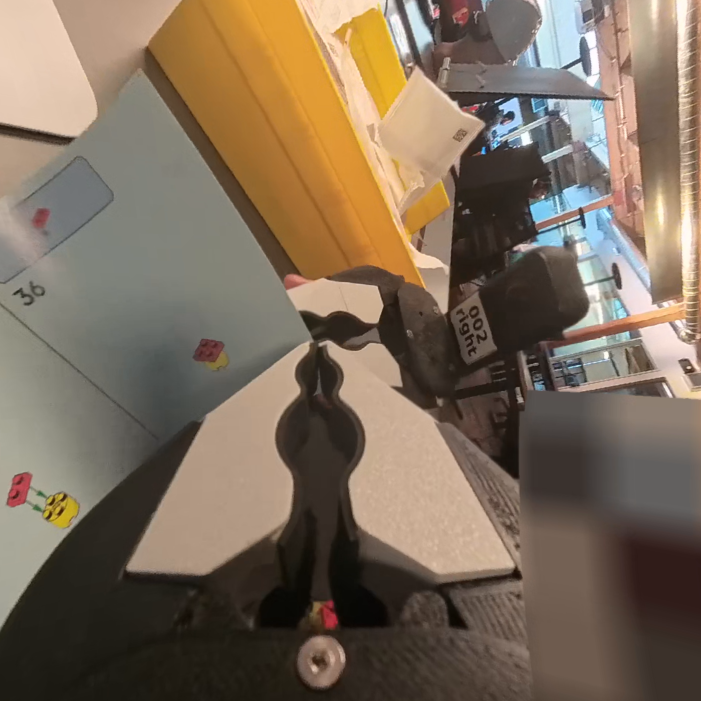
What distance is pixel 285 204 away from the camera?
0.321 m

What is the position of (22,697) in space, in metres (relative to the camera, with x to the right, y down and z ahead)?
(-0.041, 0.043, 0.043)

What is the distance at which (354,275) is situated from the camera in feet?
0.776

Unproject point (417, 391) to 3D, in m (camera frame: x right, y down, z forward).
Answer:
(0.039, 0.026, 0.242)

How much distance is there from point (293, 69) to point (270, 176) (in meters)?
0.070

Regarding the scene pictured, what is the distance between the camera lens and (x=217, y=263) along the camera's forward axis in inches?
6.18

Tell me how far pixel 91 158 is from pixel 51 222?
34mm

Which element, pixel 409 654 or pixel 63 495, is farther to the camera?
pixel 63 495

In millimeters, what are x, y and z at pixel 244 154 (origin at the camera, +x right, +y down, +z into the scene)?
(-78, -138, 301)

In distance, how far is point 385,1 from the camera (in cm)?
114.1

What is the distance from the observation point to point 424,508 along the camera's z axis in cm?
7.3

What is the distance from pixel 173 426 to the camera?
6.96 inches

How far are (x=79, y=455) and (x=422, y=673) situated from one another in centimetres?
15.9

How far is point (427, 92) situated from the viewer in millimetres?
402

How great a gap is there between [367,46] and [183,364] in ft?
1.273

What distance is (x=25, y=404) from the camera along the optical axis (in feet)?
0.462

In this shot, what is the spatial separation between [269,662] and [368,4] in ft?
1.538

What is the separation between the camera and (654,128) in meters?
5.370

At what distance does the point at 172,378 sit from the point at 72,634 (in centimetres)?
12.9
